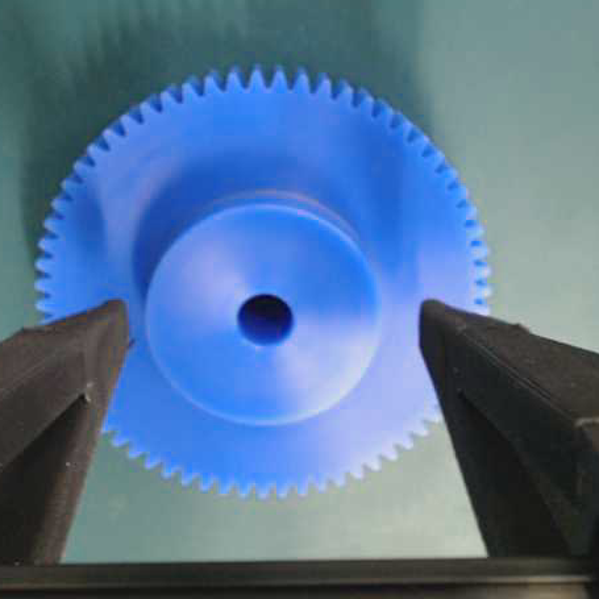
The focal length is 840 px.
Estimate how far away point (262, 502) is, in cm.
23.1
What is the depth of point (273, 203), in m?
0.179
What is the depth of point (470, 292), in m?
0.194
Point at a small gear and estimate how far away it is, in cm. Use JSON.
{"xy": [273, 223], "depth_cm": 18.0}
